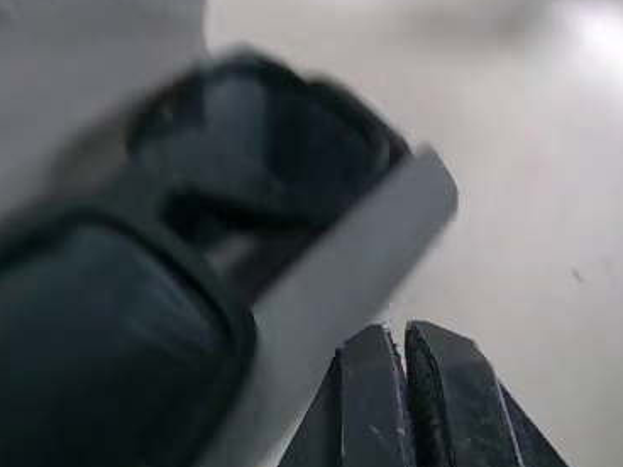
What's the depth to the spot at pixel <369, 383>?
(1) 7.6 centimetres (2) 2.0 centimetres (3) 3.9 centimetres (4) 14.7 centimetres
(1) 7.6 centimetres

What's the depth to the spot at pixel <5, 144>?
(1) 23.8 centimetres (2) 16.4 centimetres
(2) 16.4 centimetres

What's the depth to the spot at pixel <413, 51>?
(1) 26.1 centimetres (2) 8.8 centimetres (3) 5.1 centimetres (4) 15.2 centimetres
(1) 26.1 centimetres

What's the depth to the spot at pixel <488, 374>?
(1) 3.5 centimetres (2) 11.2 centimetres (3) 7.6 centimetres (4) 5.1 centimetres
(3) 7.6 centimetres

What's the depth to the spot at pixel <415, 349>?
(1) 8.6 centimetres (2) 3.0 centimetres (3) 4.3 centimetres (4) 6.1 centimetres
(1) 8.6 centimetres

